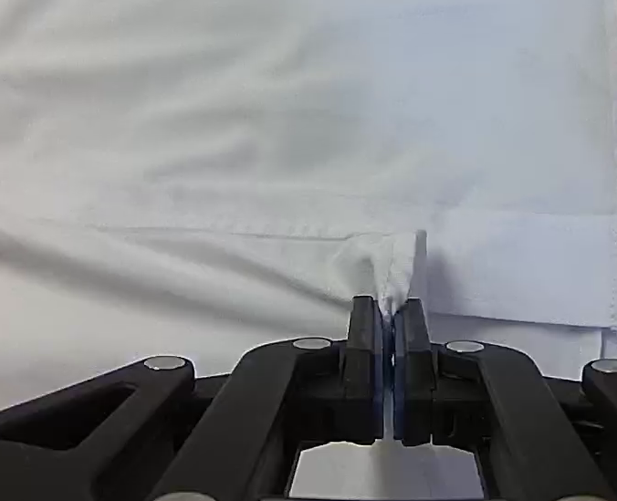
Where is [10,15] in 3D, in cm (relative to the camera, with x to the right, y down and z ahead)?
(-14.2, -10.4, 28.1)

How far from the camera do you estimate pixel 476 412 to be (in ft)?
0.30

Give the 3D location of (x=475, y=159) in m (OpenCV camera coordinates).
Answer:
(0.047, -0.025, 0.185)

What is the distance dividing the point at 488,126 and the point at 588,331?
65 mm

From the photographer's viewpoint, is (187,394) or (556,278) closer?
(187,394)

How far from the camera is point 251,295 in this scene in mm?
182

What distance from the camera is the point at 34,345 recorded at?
22.2 cm

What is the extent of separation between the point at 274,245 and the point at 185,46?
9.2 centimetres

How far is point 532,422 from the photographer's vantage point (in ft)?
0.24

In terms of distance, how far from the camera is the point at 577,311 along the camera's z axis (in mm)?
166

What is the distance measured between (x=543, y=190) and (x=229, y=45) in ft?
0.40

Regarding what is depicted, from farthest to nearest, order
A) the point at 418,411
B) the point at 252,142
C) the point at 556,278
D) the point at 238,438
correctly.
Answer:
the point at 252,142
the point at 556,278
the point at 418,411
the point at 238,438

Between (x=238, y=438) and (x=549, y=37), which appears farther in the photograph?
(x=549, y=37)

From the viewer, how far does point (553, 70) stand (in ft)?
0.60

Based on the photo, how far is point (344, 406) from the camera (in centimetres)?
9.4

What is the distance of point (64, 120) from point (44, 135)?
0.035 ft

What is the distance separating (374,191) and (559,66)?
0.07 meters

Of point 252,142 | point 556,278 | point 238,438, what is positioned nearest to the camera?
point 238,438

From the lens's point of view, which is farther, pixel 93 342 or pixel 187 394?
pixel 93 342

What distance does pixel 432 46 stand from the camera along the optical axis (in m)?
0.20

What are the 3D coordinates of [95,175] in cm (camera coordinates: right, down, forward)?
(-7.7, -2.5, 23.4)

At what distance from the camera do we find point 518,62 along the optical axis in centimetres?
18.7

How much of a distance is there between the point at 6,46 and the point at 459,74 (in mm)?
205
